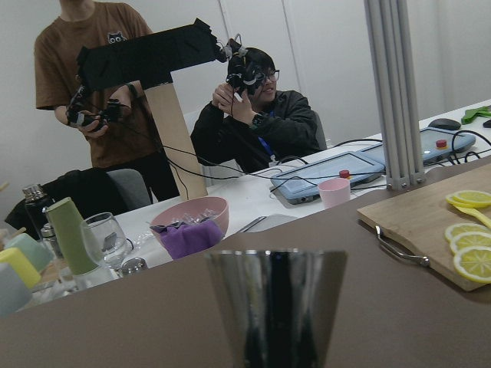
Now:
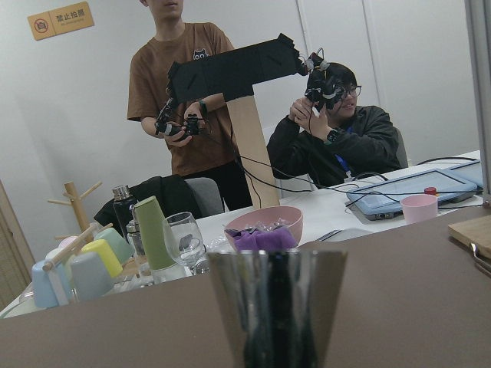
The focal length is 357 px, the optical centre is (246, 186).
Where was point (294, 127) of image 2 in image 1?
[219, 113]
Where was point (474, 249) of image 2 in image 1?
[378, 231]
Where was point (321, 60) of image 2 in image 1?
[239, 46]
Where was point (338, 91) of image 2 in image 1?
[258, 77]
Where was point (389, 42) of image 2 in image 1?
[305, 26]
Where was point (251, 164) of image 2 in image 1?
[175, 153]
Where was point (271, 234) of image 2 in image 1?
[198, 228]
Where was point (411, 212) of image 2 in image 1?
[327, 196]
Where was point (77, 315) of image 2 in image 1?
out of view
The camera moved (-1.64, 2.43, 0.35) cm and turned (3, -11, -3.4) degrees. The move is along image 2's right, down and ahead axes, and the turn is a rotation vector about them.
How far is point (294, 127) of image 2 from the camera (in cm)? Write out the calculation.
In image 1: (219, 113)
Lens distortion: small
With the camera's turn undone = (219, 113) rotated by (-3, 11, 3.4) degrees = (292, 133)
Shift in y = 133 - 127 = 6 px, too small to triangulate
Depth ≈ 134.1 cm
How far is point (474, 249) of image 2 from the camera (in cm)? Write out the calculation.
In image 1: (378, 231)
Lens distortion: small
With the camera's turn undone = (378, 231) rotated by (-3, 11, 3.4) degrees = (461, 266)
Shift in y = 266 - 249 = 17 px
Pixels from centre = 266 - 186 = 80 px
Depth = (focal length * move down - pixels from centre * move ahead) / shift = (357 * 2.43 - 80 * 0.35) / 17 = (867.51 - 28) / 17 = 839.51 / 17 = 49.4 cm
